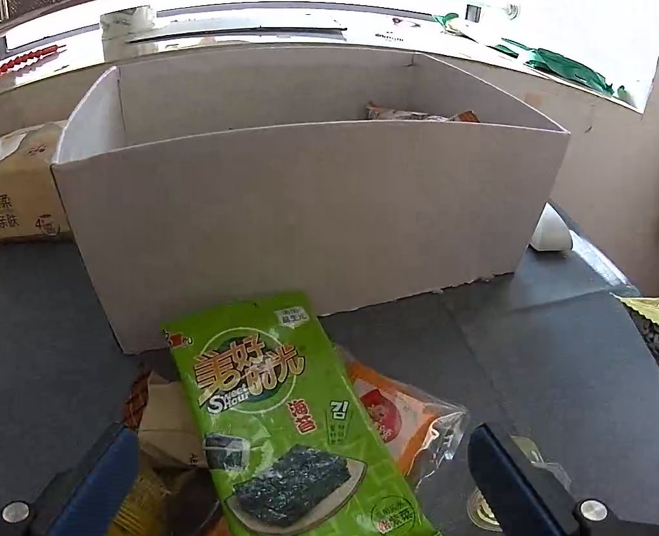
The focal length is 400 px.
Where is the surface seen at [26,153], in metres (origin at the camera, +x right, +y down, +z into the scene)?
(-0.228, -0.096, 0.231)

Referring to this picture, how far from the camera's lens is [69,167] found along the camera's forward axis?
4.96 inches

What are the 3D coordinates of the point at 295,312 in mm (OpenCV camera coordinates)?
(-16, 22, 192)

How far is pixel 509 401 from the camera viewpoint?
0.201 meters

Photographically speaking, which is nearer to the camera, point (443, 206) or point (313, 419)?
point (313, 419)

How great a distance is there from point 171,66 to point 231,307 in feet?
0.744

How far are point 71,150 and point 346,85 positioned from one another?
0.868 ft

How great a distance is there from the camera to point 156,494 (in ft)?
0.384

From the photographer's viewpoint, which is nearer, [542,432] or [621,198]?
[542,432]

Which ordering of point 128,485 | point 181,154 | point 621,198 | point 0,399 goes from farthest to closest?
point 621,198 → point 0,399 → point 181,154 → point 128,485

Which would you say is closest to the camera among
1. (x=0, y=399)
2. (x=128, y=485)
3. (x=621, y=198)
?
(x=128, y=485)

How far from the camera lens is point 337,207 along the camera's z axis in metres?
0.186

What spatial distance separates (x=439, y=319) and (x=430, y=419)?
79 mm

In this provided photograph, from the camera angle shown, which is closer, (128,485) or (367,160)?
(128,485)

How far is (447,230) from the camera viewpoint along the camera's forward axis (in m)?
0.226

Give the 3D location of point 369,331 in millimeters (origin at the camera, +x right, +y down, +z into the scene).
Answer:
(24, 37, 232)

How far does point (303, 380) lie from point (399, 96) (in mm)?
315

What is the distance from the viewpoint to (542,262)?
11.98 inches

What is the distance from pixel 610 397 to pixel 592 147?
18.76 inches

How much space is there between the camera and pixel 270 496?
0.411 feet

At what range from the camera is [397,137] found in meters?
0.172

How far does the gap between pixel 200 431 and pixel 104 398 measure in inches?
3.11

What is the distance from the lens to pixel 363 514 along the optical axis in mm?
125
